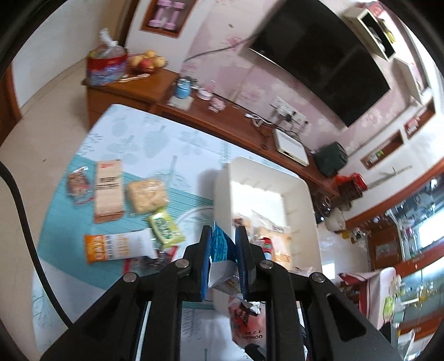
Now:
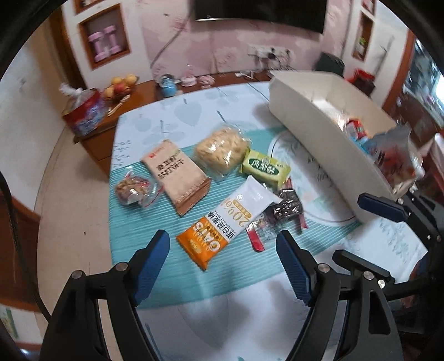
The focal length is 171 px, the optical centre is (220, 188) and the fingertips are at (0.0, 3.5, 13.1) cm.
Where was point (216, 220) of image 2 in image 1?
[108, 242]
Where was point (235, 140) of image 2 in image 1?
[157, 196]
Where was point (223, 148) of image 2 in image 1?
[144, 197]
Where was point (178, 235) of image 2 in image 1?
[85, 234]
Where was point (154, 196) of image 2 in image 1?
[86, 199]
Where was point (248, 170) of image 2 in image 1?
[150, 223]
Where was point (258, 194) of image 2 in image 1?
[142, 245]
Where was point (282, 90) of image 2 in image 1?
[227, 177]
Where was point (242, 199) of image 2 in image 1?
[130, 241]
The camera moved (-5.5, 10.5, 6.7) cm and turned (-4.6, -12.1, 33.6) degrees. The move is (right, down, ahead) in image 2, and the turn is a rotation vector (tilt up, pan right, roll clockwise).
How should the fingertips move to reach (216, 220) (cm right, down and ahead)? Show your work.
Same point in image 1: (108, 242)
Lens distortion: too large to triangulate
Depth by eye ≈ 19.2 cm
Right of the camera = (x - centre x) · depth / focal length = (216 - 220) · 19.2 / 171 = -0.4 cm
Down from the camera = (y - centre y) · depth / focal length = (220 - 188) · 19.2 / 171 = 3.6 cm
Offset = (right, down, depth) - fingertips = (-0.4, 3.6, 19.2) - (0.0, 3.5, 13.1) = (-0.4, 0.1, 6.1) cm
Would the fingertips close on that exact spot? no
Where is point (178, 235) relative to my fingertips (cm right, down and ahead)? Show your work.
Same point in image 1: (85, 234)
Lens distortion: too large to triangulate
Depth by eye ≈ 20.7 cm
Right of the camera ≈ -5.4 cm
Down from the camera ≈ 5.9 cm
Offset = (right, down, depth) - fingertips = (-5.4, 5.9, 20.7) - (0.0, 3.5, 13.1) = (-5.4, 2.4, 7.6) cm
Would the fingertips close on that exact spot? no
